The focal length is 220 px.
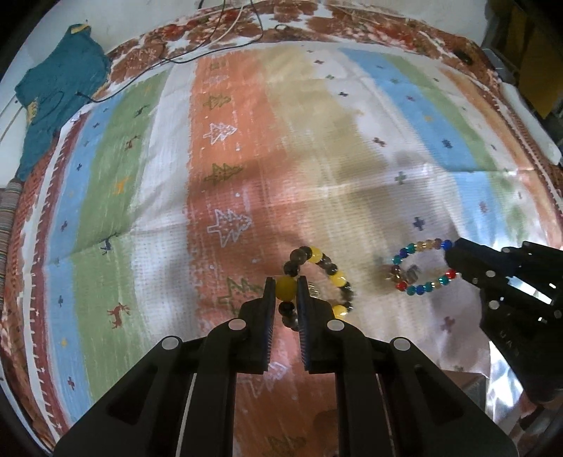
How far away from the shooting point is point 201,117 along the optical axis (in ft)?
0.831

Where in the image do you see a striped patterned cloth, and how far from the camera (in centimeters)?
(246, 158), 22.9 centimeters

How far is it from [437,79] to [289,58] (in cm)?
38.8

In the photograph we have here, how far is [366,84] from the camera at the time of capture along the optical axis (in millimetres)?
294

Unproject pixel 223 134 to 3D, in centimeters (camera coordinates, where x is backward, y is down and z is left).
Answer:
(-24.2, -12.1, 7.7)

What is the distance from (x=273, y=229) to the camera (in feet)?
0.657

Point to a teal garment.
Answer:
(56,102)

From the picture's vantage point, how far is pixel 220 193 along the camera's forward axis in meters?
0.204

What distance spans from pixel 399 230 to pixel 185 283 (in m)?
0.212

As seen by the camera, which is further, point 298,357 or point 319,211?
point 319,211

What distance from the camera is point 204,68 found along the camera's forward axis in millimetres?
308

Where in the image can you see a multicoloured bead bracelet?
(418, 269)

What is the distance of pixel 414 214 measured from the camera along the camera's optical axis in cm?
20.4

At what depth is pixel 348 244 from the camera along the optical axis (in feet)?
0.642

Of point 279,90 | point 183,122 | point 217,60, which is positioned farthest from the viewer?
point 217,60

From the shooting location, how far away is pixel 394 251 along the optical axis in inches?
7.54

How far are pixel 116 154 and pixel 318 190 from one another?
0.297 metres

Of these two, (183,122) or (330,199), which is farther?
(183,122)

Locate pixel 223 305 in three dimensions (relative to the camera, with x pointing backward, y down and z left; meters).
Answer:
(-0.171, 0.063, 0.052)

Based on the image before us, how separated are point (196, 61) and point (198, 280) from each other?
1.459 ft
